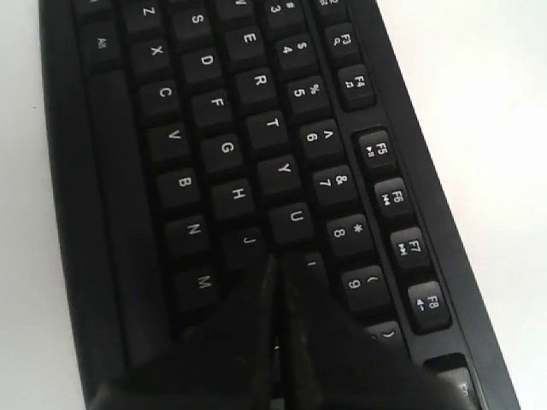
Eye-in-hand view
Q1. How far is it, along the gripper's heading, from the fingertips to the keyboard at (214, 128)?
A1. approx. 6.1 centimeters

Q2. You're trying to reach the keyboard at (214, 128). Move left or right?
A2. left

